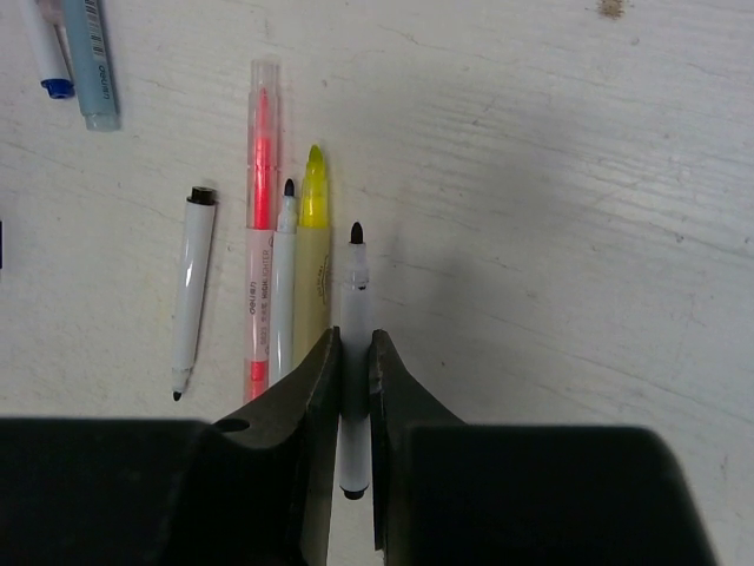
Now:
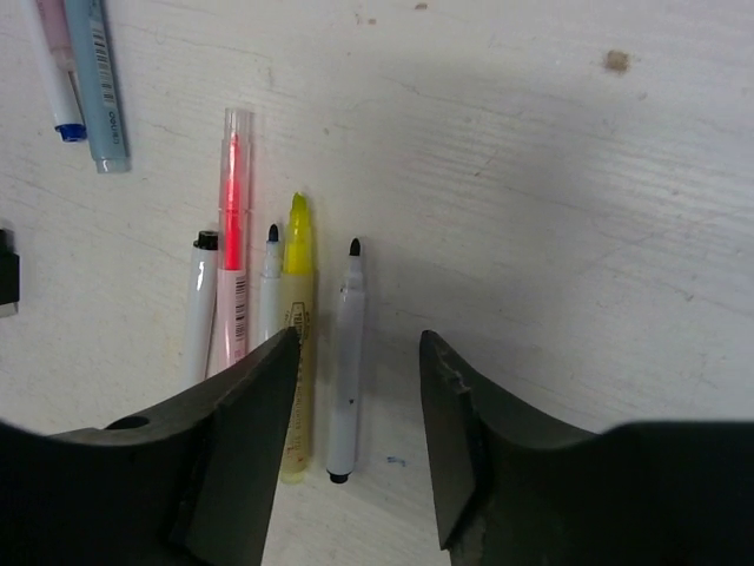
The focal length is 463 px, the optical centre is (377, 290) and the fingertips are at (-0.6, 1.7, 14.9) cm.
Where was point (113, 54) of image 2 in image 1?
[102, 6]
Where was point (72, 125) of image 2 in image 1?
[59, 80]
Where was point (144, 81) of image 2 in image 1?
[135, 35]
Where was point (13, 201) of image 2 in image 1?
out of view
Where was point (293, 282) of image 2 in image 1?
[311, 237]
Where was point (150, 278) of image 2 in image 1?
[141, 239]
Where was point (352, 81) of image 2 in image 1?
[350, 32]
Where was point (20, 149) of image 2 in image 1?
[2, 108]
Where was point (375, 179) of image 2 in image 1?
[375, 130]
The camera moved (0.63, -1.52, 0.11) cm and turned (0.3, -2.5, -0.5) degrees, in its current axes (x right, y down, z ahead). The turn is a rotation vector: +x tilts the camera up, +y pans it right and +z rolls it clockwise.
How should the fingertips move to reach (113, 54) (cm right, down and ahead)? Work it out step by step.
Match in image 1: (102, 6)
Lens distortion: small
With the camera's turn undone = (102, 6) rotated by (-0.3, 2.5, 0.5) degrees = (132, 14)
Disparity in y = 14 - 54 = -40 px
Pixels from centre = 14 - 290 = -276 px
Depth = (focal length * move down - pixels from centre * move ahead) / disparity = (463 * (-1.52) - (-276) * 0.11) / (-40) = (-703.76 - (-30.36)) / (-40) = -673.4 / (-40) = 16.8 cm
Right of the camera ≈ -9.7 cm
Down from the camera ≈ -8.6 cm
From the fingertips = (right, down, depth) - fingertips = (-9.7, -8.6, 16.8) - (-0.6, 1.7, 14.9) = (-9.1, -10.3, 1.9) cm
If I closed now, would that point be between the fingertips? no
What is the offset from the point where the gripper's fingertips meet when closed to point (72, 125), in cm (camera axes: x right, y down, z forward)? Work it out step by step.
Match in image 1: (59, 80)
Lens distortion: small
With the camera's turn undone = (59, 80) rotated by (-0.3, 2.5, 0.5) degrees = (90, 86)
Disparity in y = 86 - 125 = -39 px
Pixels from centre = 86 - 290 = -204 px
Depth = (focal length * move down - pixels from centre * move ahead) / disparity = (463 * (-1.52) - (-204) * 0.11) / (-39) = (-703.76 - (-22.44)) / (-39) = -681.32 / (-39) = 17.5 cm
Right of the camera ≈ -11.7 cm
Down from the camera ≈ -6.3 cm
From the fingertips = (right, down, depth) - fingertips = (-11.7, -6.3, 17.5) - (-0.6, 1.7, 14.9) = (-11.1, -8.0, 2.6) cm
If I closed now, would that point be between the fingertips? no
